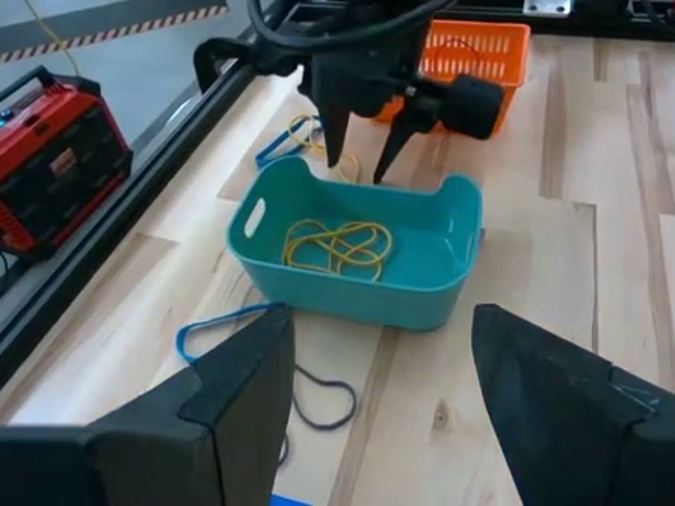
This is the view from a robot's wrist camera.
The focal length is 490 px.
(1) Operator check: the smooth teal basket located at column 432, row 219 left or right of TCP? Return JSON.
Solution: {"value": "right"}
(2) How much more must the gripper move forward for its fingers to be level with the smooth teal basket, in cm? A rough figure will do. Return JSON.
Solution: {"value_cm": 24}
